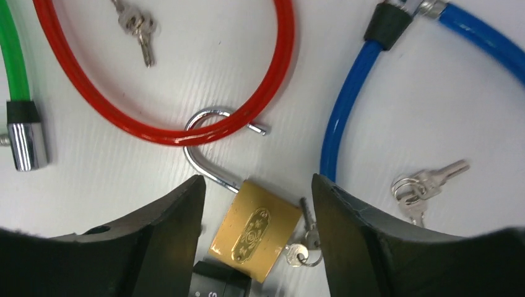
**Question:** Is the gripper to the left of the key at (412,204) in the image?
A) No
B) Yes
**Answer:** B

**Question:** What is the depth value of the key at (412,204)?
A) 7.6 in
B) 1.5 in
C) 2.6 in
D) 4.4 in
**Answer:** A

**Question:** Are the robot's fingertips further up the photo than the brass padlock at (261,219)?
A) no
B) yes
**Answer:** B

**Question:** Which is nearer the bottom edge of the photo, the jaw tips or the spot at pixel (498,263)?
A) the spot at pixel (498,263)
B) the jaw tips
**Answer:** A

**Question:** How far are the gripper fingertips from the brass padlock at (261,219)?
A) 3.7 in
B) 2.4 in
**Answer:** B

